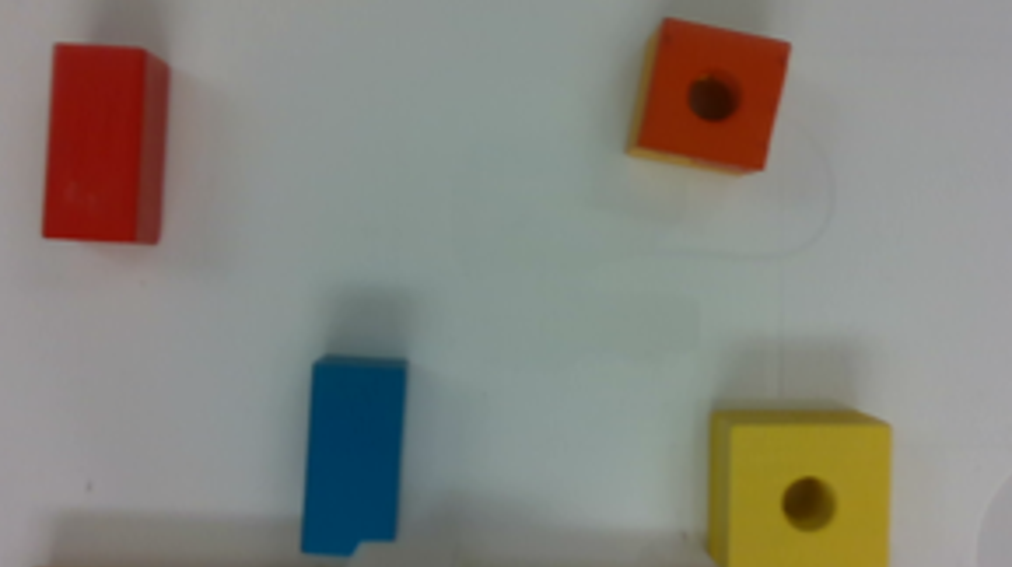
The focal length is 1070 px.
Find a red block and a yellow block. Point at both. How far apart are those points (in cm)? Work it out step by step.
Red block: pixel (106, 89), depth ~ 32.8 cm
Yellow block: pixel (800, 477), depth ~ 33.7 cm
Difference across the image ~ 24.4 cm
Depth difference = 33.7 - 32.8 = 0.9 cm
Distance = sqrt(difference across the image**2 + depth difference**2) = sqrt(24.4**2 + 0.9**2) = 24.4 cm
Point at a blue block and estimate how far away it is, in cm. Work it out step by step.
Location: (358, 418)
Opposite edges: (311, 454), (398, 460)
Span in the image = sqrt((398 - 311)**2 + (460 - 454)**2) = 87 px
Real span ~ 2.7 cm
Distance = focal length * real span / span in the image = 1070 * 2.7 / 87 = 33.2 cm
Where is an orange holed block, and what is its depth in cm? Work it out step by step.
Location: (712, 89)
Opposite edges: (641, 84), (775, 111)
Span in the image = sqrt((775 - 641)**2 + (111 - 84)**2) = 137 px
Real span ~ 4.2 cm
Distance = focal length * real span / span in the image = 1070 * 4.2 / 137 = 32.8 cm
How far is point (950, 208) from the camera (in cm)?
36.3
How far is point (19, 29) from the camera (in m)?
0.353
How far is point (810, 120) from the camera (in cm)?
36.1
